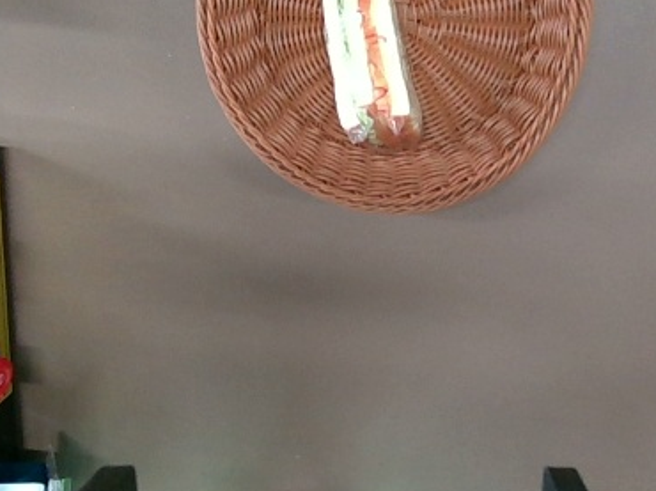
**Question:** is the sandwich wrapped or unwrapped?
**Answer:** wrapped in clear plastic

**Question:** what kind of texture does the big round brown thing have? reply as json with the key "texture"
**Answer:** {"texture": "woven"}

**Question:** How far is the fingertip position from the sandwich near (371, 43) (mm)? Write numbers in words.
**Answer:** three hundred sixty-six millimetres

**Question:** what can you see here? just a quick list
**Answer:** wicker basket, wrapped sandwich, grey surface, bits of other items at the left edge, dark gripper tips

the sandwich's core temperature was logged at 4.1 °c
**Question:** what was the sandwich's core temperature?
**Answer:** 4.1 °c

